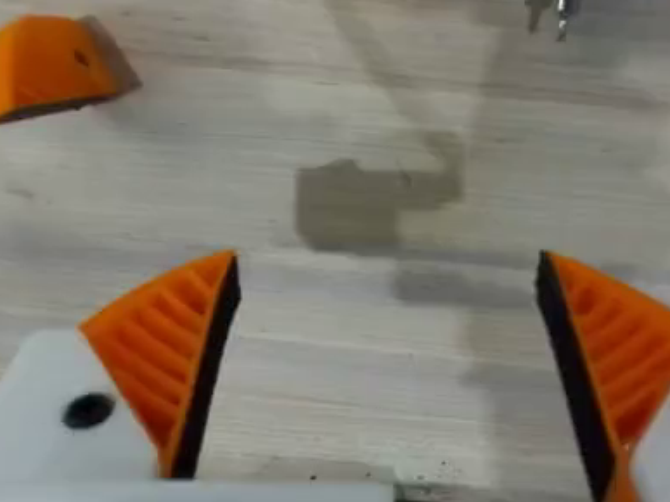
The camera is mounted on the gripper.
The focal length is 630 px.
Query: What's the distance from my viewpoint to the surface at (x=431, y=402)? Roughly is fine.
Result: Around 37 cm.
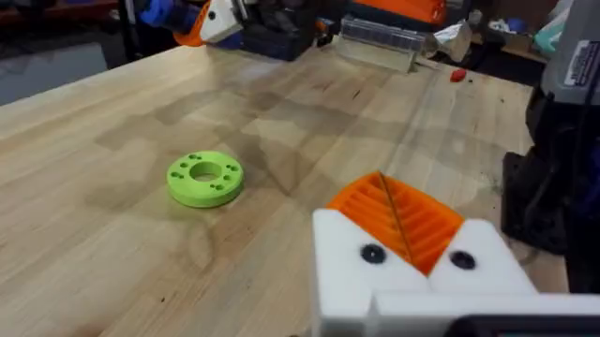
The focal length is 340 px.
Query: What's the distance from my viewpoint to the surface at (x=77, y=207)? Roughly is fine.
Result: Around 37 cm.
